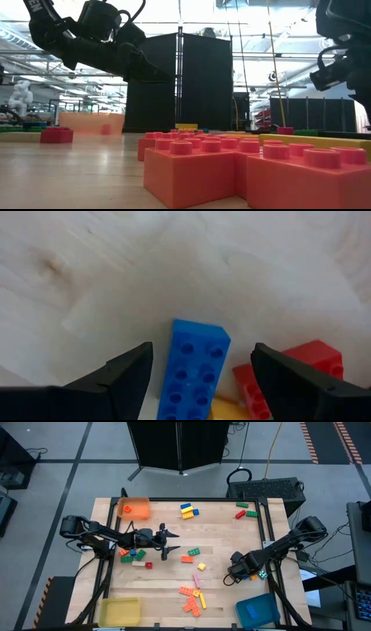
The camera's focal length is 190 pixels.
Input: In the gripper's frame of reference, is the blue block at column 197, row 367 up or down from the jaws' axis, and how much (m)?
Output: down: 0.009 m
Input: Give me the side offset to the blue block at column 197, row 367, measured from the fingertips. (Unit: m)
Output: left: 0.004 m
